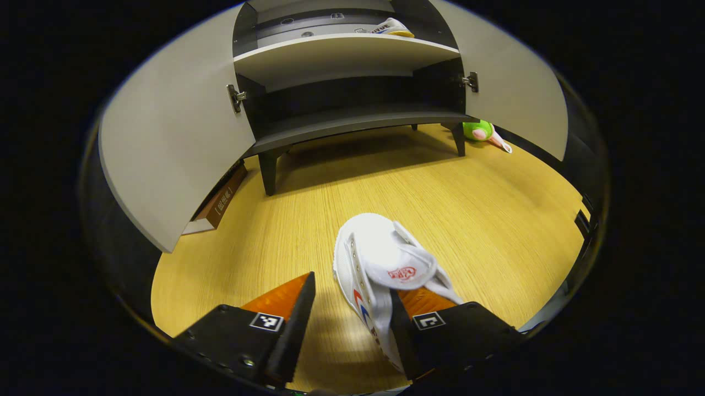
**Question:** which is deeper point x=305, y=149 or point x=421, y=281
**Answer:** Point x=305, y=149.

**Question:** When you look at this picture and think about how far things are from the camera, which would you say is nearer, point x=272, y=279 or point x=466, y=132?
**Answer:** Point x=272, y=279.

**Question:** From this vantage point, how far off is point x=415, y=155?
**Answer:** 14.4 inches.

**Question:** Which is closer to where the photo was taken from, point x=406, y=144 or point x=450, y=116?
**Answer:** Point x=450, y=116.

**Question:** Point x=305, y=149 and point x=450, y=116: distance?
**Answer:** 15.7 inches.

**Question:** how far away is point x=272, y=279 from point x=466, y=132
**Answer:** 22.4 inches.

